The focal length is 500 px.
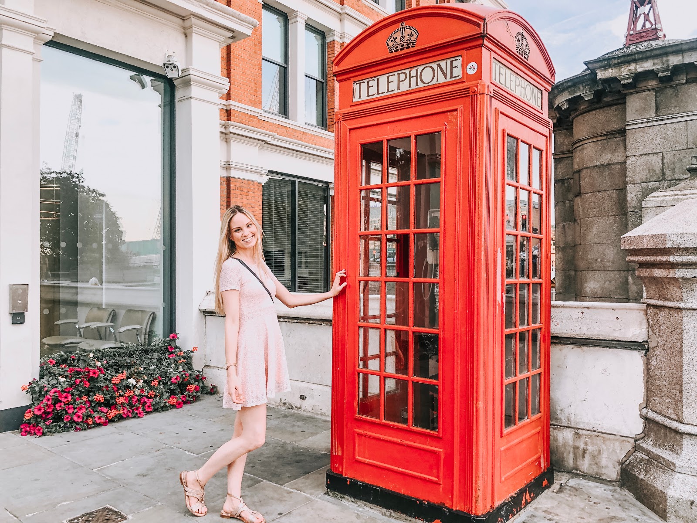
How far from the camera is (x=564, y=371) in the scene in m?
4.15

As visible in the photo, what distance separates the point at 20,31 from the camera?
5.45m

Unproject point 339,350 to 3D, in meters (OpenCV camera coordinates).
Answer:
(-0.07, 0.65, 3.70)

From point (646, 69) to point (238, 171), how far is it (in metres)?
7.51

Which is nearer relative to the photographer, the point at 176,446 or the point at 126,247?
the point at 176,446

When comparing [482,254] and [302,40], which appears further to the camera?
[302,40]

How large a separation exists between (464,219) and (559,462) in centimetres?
243

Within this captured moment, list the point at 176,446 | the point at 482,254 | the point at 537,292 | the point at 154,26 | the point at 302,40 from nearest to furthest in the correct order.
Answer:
the point at 482,254 → the point at 537,292 → the point at 176,446 → the point at 154,26 → the point at 302,40

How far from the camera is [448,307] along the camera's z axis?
126 inches

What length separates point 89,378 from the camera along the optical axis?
18.7 feet

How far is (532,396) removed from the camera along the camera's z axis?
3725mm

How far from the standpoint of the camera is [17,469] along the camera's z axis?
424cm

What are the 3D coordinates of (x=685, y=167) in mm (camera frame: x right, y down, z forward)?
(4548, -1271, 6770)

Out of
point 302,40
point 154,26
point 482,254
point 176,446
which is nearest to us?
point 482,254

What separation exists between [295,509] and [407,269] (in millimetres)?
1866

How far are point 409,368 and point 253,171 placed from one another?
8.48 metres

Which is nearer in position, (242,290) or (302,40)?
(242,290)

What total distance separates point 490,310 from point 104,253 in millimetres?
5592

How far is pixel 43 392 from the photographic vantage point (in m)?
5.34

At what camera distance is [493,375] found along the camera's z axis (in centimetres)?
316

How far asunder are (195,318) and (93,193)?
2.16m

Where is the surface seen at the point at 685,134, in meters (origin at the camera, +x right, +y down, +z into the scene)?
(4.68, -1.76, 6.98)

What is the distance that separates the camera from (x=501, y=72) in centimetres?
325
